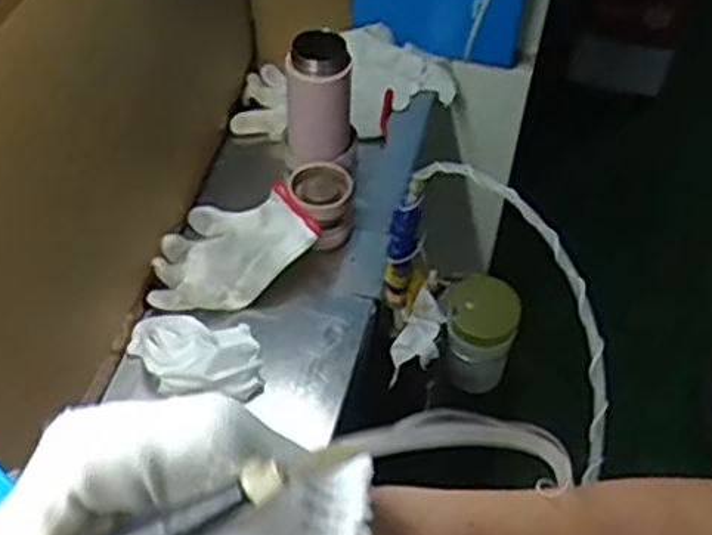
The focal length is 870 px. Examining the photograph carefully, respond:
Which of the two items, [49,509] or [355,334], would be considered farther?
[355,334]

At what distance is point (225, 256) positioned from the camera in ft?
2.97

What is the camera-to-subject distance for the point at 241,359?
805mm

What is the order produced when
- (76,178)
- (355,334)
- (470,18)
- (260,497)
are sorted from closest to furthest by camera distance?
(260,497)
(76,178)
(355,334)
(470,18)

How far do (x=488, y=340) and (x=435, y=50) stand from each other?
42.8 centimetres

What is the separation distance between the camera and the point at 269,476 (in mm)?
249

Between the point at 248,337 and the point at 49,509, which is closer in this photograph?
the point at 49,509

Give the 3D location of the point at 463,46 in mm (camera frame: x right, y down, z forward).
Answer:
(136, -281, 1111)

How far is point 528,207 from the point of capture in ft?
2.06

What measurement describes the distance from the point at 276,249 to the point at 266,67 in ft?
1.09

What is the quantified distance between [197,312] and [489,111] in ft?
1.74

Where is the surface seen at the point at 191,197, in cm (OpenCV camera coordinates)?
(-17.8, -7.6, 93.7)

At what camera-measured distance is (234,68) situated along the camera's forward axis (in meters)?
1.04

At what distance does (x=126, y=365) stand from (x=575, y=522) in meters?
0.57

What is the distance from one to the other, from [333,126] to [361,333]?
0.22m

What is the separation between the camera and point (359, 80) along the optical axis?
1.14 m

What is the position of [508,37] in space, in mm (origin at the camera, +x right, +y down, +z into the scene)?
(190, -285, 1083)

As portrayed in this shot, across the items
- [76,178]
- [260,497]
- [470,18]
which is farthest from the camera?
[470,18]

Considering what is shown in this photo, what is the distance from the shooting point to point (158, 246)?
87.0 centimetres

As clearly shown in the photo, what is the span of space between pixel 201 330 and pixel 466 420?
56.4cm

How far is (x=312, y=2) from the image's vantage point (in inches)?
42.07

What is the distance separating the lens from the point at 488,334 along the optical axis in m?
0.90

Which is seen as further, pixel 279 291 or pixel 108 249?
pixel 279 291
